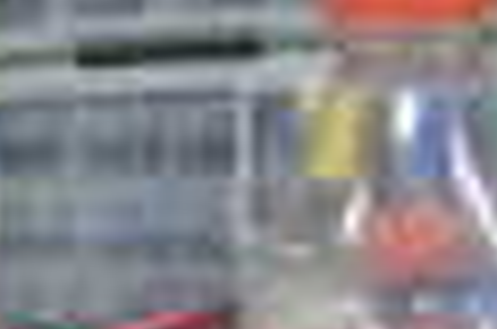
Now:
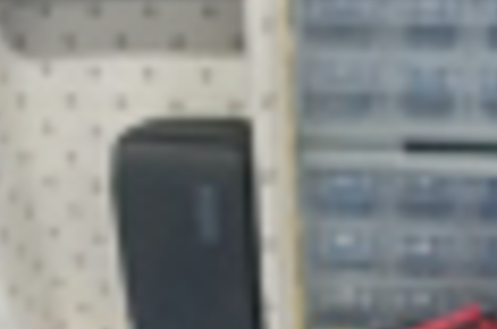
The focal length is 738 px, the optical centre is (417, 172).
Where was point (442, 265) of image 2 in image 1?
[158, 244]
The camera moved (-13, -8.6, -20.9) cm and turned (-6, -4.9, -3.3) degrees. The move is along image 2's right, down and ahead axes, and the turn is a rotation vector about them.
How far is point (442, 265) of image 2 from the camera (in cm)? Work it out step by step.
Match in image 1: (158, 244)
Lens distortion: too large to triangulate
Estimated depth ≈ 59.5 cm
